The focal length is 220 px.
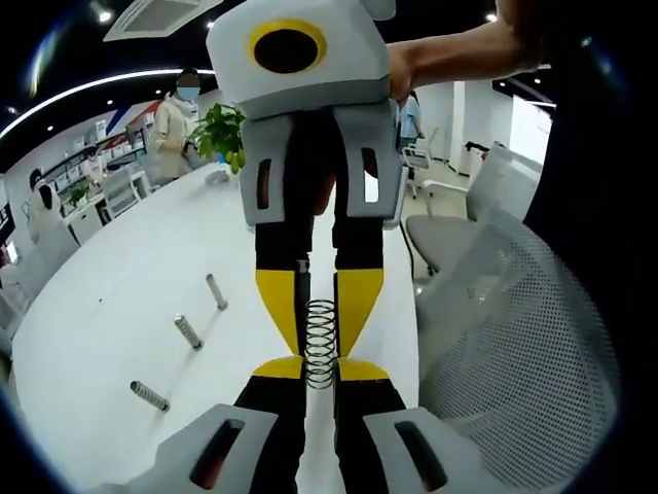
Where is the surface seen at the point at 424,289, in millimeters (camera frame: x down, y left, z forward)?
(49, -146, 288)

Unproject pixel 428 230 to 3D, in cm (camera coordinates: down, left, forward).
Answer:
(-12.5, -51.4, 97.2)

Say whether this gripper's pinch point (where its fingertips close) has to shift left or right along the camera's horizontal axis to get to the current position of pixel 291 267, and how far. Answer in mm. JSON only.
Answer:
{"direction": "left", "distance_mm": 18}

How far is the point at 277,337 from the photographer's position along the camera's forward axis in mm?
249

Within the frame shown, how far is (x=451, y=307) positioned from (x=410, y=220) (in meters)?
0.90

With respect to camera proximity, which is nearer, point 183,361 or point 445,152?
point 183,361

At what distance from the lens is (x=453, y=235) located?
0.93 m

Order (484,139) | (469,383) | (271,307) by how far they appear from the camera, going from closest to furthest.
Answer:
1. (271,307)
2. (469,383)
3. (484,139)

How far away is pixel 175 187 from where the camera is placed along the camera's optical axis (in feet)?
2.90

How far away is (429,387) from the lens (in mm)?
246

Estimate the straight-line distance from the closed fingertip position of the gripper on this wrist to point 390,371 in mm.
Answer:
134

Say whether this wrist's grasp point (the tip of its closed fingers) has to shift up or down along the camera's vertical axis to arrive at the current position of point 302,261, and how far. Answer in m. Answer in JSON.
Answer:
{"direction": "up", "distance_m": 0.055}

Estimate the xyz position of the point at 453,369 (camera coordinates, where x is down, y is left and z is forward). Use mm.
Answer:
(153, -175, 223)

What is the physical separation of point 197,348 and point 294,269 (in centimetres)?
22.6

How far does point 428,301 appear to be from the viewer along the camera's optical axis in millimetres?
269

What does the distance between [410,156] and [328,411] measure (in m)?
2.89

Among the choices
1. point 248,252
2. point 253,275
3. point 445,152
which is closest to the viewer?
point 253,275

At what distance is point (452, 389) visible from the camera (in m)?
0.21

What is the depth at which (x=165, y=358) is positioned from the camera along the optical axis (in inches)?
8.17

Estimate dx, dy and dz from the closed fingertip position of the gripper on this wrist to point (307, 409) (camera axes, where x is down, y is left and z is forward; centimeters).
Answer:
(9.3, 1.8, 6.1)

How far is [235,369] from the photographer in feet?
0.69

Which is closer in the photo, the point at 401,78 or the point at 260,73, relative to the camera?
the point at 260,73

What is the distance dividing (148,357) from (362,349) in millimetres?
290

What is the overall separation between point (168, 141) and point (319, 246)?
1.39 m

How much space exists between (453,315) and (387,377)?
0.21 meters

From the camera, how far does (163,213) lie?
24.14 inches

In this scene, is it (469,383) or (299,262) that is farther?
(469,383)
